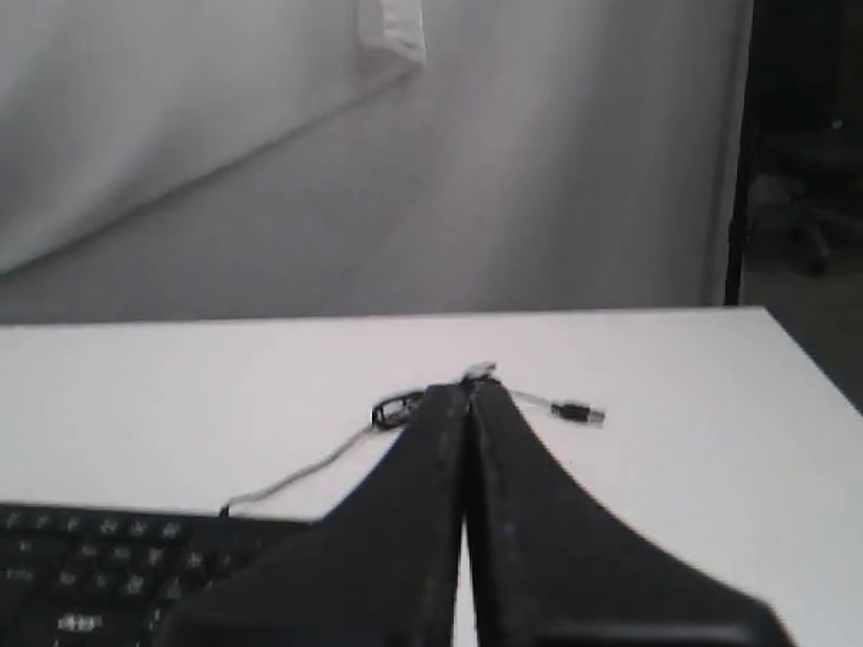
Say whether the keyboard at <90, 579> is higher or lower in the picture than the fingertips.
The keyboard at <90, 579> is lower in the picture.
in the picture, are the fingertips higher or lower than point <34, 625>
The fingertips are higher in the picture.
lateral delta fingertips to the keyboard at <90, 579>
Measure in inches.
It's 7.4 in to the left.
